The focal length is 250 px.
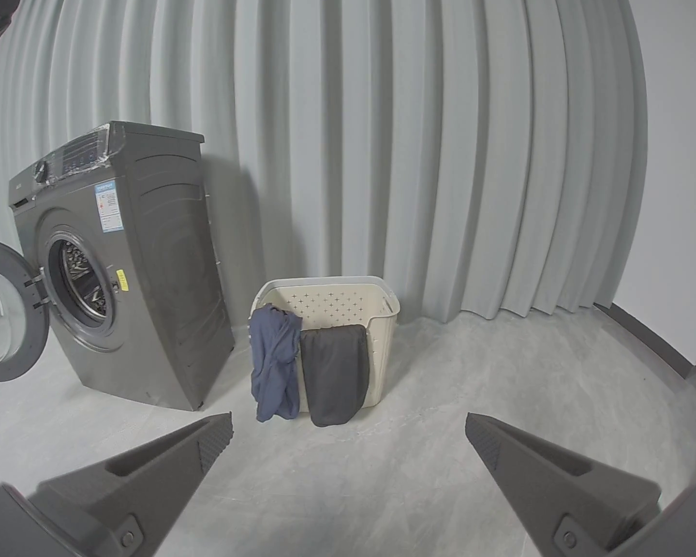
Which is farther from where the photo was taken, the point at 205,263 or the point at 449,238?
the point at 449,238

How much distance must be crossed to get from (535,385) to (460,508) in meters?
0.58

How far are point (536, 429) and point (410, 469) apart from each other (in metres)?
0.44

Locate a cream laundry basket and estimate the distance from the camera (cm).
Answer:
[362,307], 84.8 cm

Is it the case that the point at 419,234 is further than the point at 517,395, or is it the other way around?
the point at 419,234

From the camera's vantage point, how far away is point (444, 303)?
1.14m

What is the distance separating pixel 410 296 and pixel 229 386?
83.6 cm

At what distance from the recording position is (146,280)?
499mm

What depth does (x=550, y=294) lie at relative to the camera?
115.2 centimetres

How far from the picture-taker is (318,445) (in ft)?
1.99

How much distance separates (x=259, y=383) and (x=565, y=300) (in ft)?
5.33

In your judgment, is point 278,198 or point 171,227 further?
point 278,198

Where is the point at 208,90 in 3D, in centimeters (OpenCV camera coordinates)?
(-51.8, -71.4, 73.8)

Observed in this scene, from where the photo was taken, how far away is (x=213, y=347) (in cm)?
81.7

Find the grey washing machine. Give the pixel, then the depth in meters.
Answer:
(157, 307), 0.536 meters

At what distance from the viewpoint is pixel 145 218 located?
0.49 metres

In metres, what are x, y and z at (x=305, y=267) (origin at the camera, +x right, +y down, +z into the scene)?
(-0.184, -0.050, 1.093)

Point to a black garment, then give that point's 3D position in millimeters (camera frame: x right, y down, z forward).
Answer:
[334, 372], at (-32, 226, 581)

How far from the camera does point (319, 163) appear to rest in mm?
871

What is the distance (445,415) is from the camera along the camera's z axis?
693 millimetres

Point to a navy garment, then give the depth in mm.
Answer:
(275, 363), 524 mm
